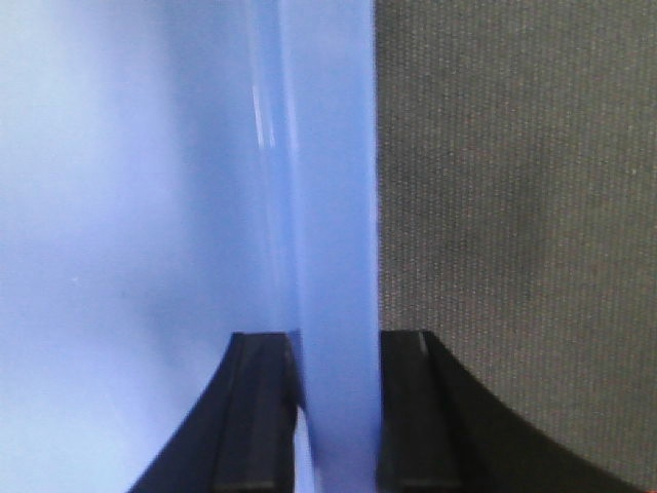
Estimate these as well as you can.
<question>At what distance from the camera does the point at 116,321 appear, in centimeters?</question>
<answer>14.9 cm</answer>
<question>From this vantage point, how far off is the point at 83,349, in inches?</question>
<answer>6.0 in</answer>
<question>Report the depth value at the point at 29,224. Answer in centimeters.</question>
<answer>13.1 cm</answer>
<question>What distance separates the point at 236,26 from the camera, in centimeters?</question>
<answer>11.4 cm</answer>
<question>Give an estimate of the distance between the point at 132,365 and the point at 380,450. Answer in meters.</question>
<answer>0.093 m</answer>
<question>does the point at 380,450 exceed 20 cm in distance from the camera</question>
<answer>no</answer>
